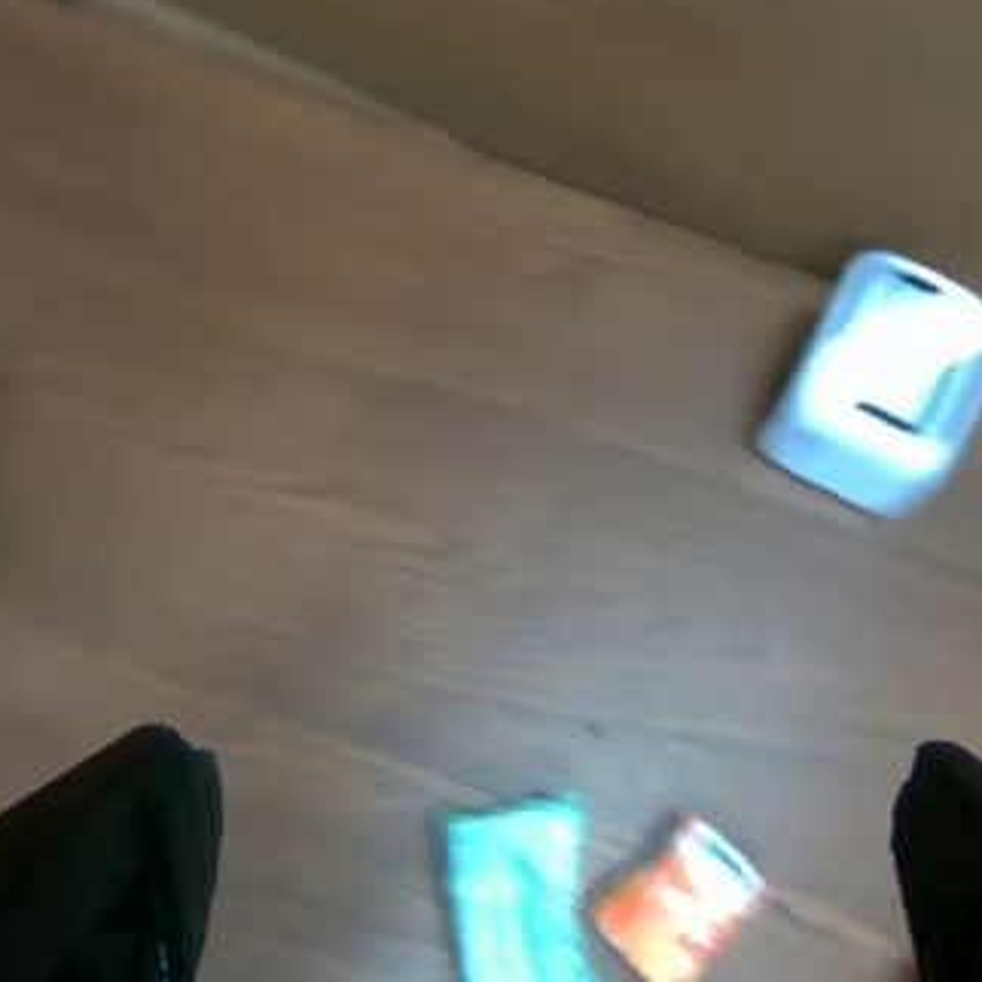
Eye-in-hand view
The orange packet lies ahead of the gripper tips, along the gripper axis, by 25.9 cm.
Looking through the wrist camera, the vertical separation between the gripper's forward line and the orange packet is 34.6 cm down.
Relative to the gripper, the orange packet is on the right.
